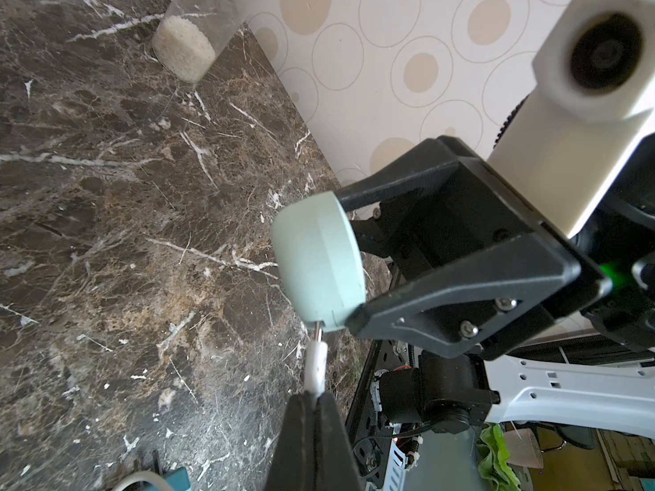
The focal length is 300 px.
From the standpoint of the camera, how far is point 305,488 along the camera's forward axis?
0.062 meters

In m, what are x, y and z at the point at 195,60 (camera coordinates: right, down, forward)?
(-0.158, -0.206, 0.340)

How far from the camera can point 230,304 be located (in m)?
0.303

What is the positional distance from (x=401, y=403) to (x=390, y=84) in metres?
0.501

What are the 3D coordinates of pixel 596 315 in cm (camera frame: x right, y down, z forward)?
(17.5, 4.2, 20.7)

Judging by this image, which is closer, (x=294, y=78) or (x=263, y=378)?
(x=263, y=378)

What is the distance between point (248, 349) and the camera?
30.2cm

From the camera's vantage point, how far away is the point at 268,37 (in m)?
0.590

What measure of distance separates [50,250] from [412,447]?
0.502 metres

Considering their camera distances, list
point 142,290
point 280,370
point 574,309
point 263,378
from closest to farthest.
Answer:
point 574,309 < point 142,290 < point 263,378 < point 280,370

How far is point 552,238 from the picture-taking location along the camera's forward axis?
0.129 meters

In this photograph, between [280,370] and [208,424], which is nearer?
[208,424]

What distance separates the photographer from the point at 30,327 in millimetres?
179

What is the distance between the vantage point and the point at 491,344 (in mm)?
157

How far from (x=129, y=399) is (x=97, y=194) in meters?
0.154

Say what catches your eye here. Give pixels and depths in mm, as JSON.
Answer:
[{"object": "case", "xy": [318, 262], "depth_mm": 96}]

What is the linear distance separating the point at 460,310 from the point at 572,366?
32.2 cm

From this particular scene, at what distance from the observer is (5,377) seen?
0.164 metres
